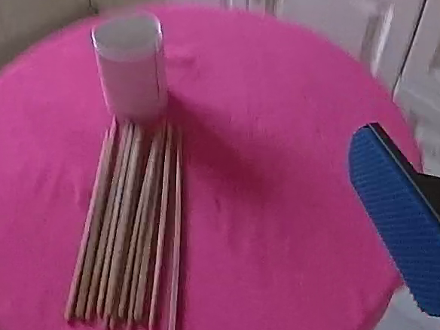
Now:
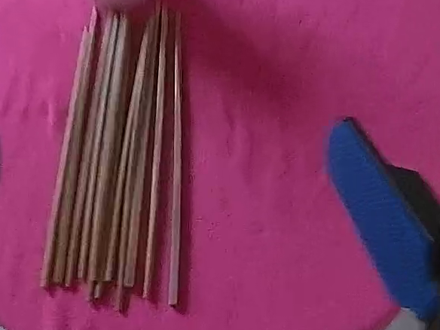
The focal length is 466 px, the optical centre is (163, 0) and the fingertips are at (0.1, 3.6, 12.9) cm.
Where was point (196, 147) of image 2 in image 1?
[192, 223]
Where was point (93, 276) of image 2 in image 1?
[108, 313]
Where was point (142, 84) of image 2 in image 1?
[151, 176]
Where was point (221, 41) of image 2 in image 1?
[213, 150]
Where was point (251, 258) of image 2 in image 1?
[232, 302]
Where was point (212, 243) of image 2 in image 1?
[203, 291]
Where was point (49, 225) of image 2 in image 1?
[73, 276]
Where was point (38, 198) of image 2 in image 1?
[64, 254]
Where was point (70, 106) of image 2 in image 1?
[93, 188]
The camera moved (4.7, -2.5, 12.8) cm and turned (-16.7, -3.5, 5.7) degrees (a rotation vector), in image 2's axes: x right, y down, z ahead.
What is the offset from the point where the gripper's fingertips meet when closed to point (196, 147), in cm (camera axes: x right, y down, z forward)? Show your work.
In image 1: (192, 223)
Lens distortion: too large to triangulate
Depth by eye ≈ 33.6 cm
Right of the camera ≈ 2.4 cm
Down from the camera ≈ 11.0 cm
Offset = (right, down, depth) - fingertips = (2.4, 11.0, 33.6) - (0.1, 3.6, 12.9) = (2.3, 7.4, 20.7) cm
Between the fingers? no
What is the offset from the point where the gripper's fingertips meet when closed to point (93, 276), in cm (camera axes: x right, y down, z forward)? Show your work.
In image 1: (108, 313)
Lens distortion: too large to triangulate
Depth by eye ≈ 28.0 cm
Right of the camera ≈ -4.9 cm
Down from the camera ≈ 19.2 cm
Offset = (right, down, depth) - fingertips = (-4.9, 19.2, 28.0) - (0.1, 3.6, 12.9) = (-5.0, 15.6, 15.1) cm
Between the fingers? no
